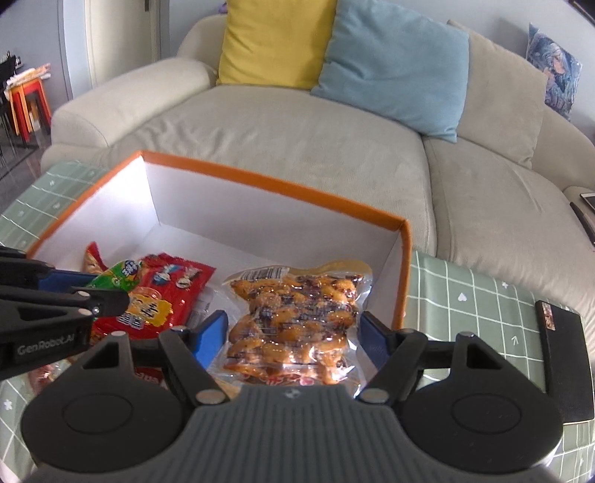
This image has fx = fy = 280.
Operator: How far off is the point at [138, 311] from whoever took this picture, in centimetres? Tell me briefly.
Robot: Around 21 cm.
Operator: Could you estimate how far the point at [455, 193] is from the camera, in centimetres? Tell me briefly.
Robot: It's roughly 47 cm from the lens.
Operator: How far is it from the point at [138, 311] over to the point at [234, 349], in centimetres? Tell me briefly.
Robot: roughly 14 cm
Operator: From the point at [423, 184], how far is the point at [455, 193], in centimetres? Tell me briefly.
Robot: Just about 7 cm.
Operator: How far does the camera sit from the point at [423, 184], in centimetres? Tell me briefly.
Robot: 50 cm.
Operator: what depth is the point at [250, 133] at
Measure in centimetres. Tell me briefly.
Robot: It's 52 cm away.
Operator: Is the point at [123, 101] farther from the camera than the point at [234, 349]?
Robot: yes
